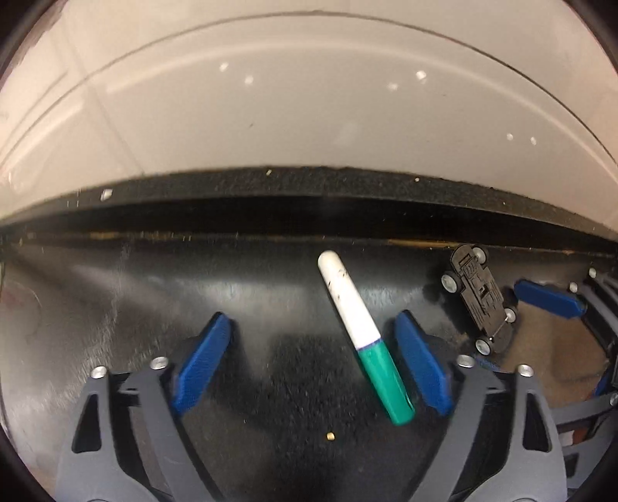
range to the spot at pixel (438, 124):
0.08 m
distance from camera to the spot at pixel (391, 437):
0.09 m
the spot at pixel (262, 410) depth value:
0.10 m
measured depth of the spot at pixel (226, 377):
0.11 m
